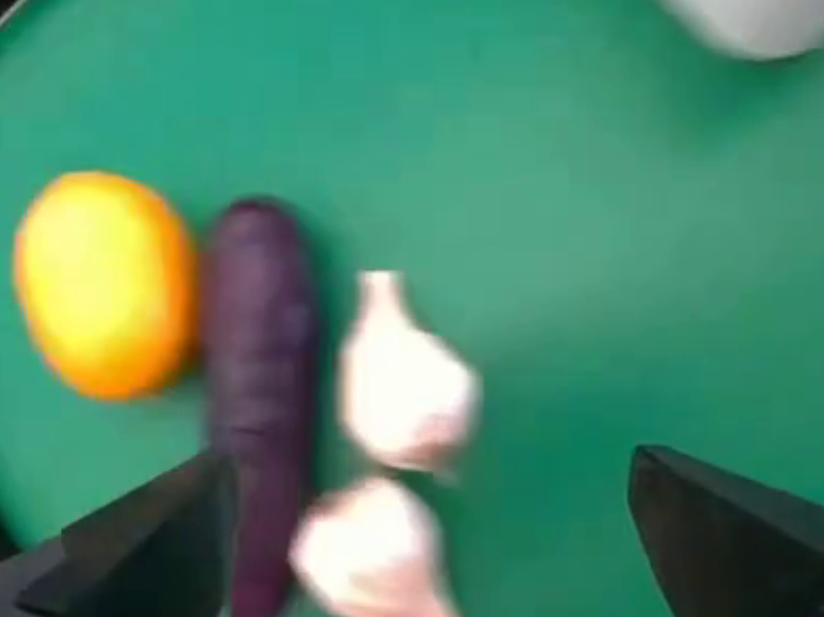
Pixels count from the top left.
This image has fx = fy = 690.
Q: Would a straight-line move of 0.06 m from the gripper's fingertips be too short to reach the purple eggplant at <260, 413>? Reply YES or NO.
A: YES.
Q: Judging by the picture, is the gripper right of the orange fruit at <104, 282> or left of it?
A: Right.
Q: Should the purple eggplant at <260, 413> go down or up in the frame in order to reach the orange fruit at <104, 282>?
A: Up.
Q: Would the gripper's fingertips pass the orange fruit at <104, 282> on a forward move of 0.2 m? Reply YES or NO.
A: YES.
